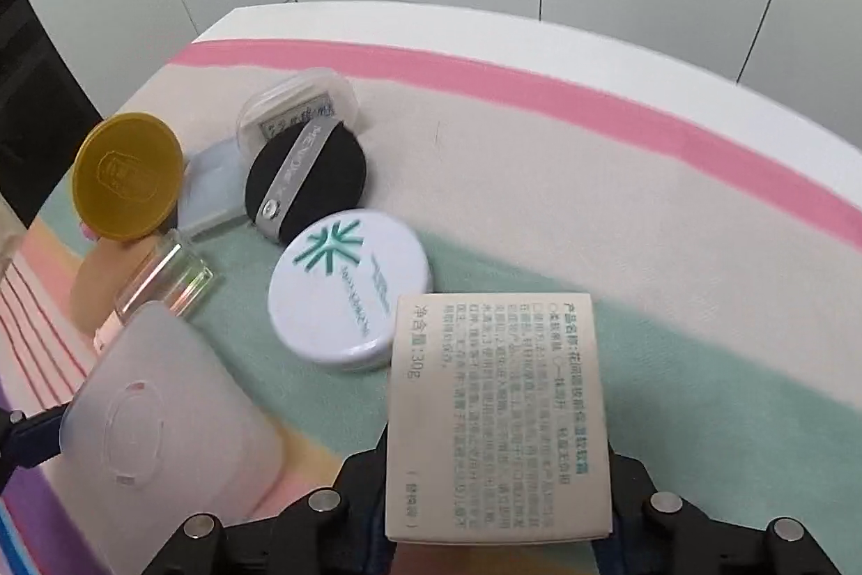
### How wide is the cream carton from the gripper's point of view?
~42 millimeters.

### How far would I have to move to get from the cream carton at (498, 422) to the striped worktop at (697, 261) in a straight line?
~110 millimeters.

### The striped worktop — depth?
~148 millimeters.

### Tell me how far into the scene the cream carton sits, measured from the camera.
~79 millimeters.

